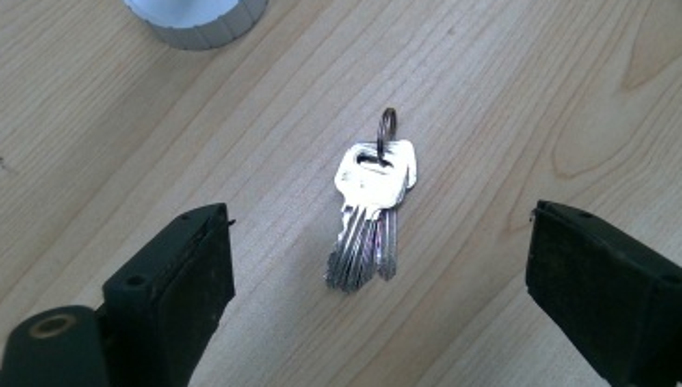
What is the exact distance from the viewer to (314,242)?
15.1 centimetres

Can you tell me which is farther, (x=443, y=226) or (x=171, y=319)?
(x=443, y=226)

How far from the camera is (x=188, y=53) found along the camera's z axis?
165 millimetres

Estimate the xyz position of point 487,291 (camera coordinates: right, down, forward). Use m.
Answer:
(0.053, 0.035, 0.145)

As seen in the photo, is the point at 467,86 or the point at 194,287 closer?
the point at 194,287

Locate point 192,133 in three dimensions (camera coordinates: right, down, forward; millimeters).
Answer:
(-59, -24, 160)

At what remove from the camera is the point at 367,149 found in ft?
0.492

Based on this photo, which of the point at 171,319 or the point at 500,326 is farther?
the point at 500,326

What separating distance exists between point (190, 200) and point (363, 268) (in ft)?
0.236

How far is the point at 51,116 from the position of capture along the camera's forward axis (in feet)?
0.541

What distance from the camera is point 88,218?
15.8 centimetres

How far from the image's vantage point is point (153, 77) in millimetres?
165

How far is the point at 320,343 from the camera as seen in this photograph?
0.146 metres

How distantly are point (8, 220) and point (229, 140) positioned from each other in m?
0.095

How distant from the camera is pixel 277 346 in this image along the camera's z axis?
0.147 m

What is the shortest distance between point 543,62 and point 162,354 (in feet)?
0.524

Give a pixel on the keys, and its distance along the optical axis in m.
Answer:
(370, 211), 0.144 m

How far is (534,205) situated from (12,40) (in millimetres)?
223
